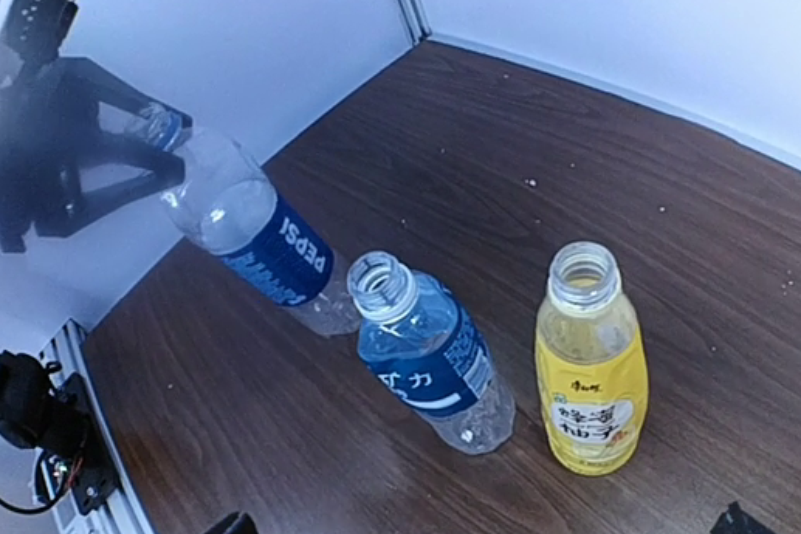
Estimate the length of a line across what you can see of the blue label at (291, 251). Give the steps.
Real size ~ 4.9 cm
Opposite edges: (257, 288), (312, 230)
Apparent size = sqrt((312 - 257)**2 + (288 - 230)**2) = 80 px
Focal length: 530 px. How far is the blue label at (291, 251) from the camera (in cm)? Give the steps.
Distance = focal length * real size / apparent size = 530 * 4.9 / 80 = 32.5 cm
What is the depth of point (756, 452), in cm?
33.7
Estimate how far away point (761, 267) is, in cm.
42.5
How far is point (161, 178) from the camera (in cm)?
22.6
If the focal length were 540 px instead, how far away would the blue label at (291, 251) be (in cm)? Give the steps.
Distance = focal length * real size / apparent size = 540 * 4.9 / 80 = 33.1 cm
